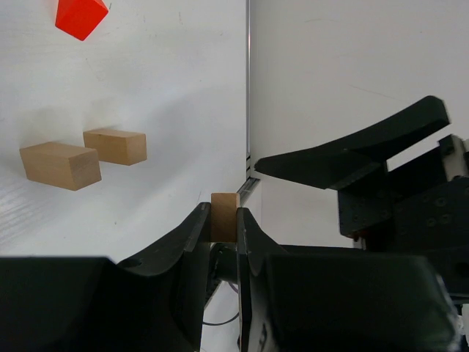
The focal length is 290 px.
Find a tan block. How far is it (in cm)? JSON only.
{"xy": [225, 203], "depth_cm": 14.2}
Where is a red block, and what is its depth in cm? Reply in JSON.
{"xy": [78, 16], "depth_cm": 21.9}
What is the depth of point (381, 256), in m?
0.03
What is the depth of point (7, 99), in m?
0.19
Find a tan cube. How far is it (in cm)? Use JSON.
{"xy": [61, 165], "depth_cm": 19.2}
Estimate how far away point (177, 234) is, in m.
0.10
